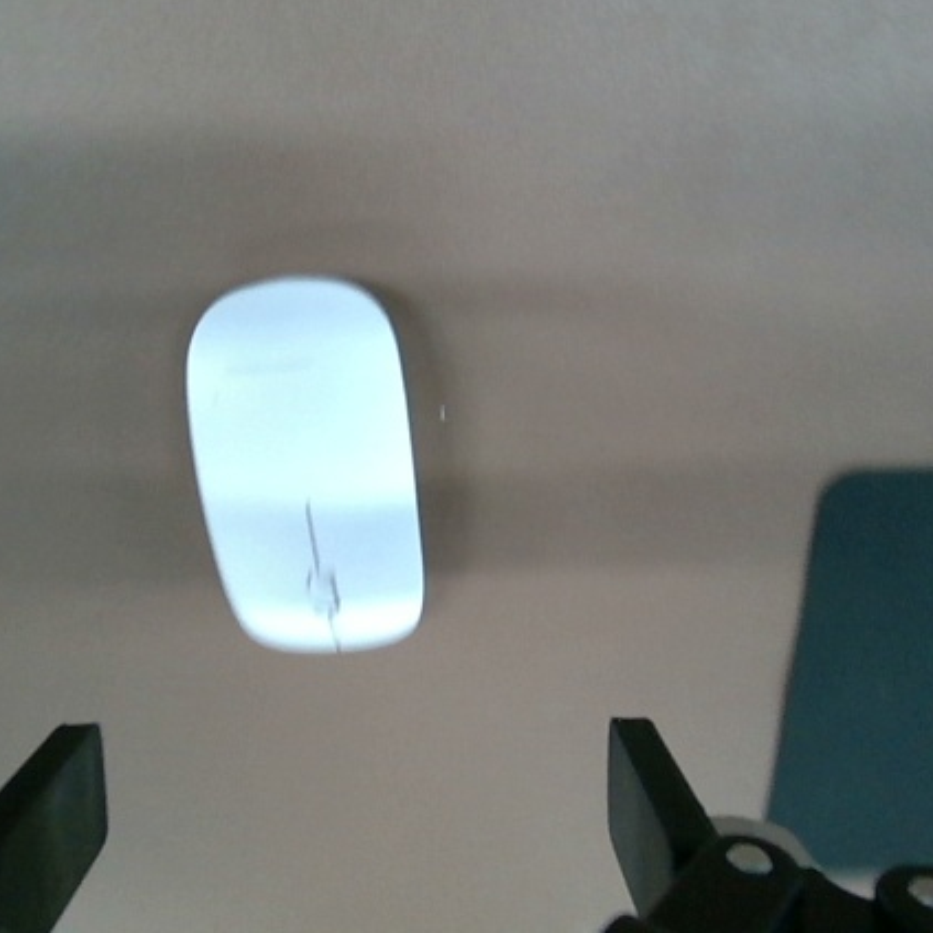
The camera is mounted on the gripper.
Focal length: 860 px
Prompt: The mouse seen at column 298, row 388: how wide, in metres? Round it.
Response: 0.06

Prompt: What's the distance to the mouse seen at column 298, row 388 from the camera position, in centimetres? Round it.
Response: 23

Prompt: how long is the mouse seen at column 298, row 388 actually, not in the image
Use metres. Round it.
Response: 0.11

